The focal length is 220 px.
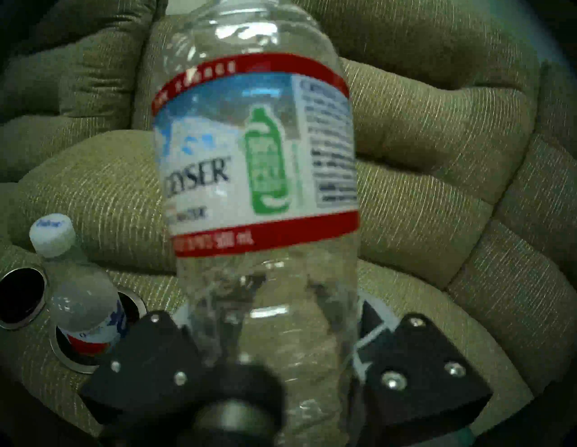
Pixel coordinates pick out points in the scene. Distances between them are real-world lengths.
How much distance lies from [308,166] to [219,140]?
0.027m

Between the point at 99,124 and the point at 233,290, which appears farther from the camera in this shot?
the point at 99,124

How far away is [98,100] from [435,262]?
84.7 centimetres

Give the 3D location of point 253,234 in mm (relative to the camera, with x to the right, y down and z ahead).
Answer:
(-9, 4, 61)

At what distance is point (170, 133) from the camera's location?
0.213 feet

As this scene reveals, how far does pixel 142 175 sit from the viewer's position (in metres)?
0.276

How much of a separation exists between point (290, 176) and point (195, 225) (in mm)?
31

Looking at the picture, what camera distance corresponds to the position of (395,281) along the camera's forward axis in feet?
1.453

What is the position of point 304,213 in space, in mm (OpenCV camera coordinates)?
(6, -2, 64)

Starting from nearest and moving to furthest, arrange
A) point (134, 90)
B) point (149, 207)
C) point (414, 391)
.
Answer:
1. point (414, 391)
2. point (149, 207)
3. point (134, 90)

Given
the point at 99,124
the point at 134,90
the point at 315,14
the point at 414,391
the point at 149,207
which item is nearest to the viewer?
the point at 414,391

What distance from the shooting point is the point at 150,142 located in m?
0.380

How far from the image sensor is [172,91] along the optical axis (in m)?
0.062

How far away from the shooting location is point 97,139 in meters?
0.353

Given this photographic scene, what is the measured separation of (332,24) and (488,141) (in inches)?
15.33

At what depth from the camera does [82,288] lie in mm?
151

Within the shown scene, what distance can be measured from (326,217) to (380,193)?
419 millimetres

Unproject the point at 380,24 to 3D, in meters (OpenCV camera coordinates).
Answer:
(0.192, -0.395, 0.370)

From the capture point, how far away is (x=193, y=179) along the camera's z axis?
2.49 inches

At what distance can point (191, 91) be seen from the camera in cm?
6.0

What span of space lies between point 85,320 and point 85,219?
127 millimetres

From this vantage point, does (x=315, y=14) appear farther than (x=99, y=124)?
No
